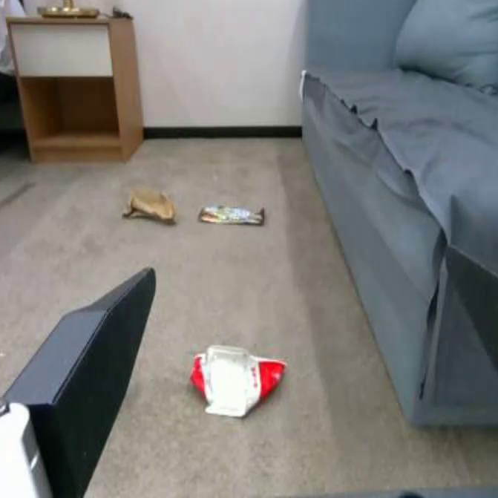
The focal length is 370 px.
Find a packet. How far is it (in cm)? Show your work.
Position in the image: (237, 378)
Endpoints: (191, 373), (272, 391)
Size in the image = √((272 − 191)² + (391 − 373)²) = 83 px
Real size ≈ 13.9 cm
Depth = focal length × real size / size in the image = 370 × 13.9 / 83 = 62.0 cm
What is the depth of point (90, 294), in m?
0.847
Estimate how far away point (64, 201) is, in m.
1.258
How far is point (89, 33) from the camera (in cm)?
142.9
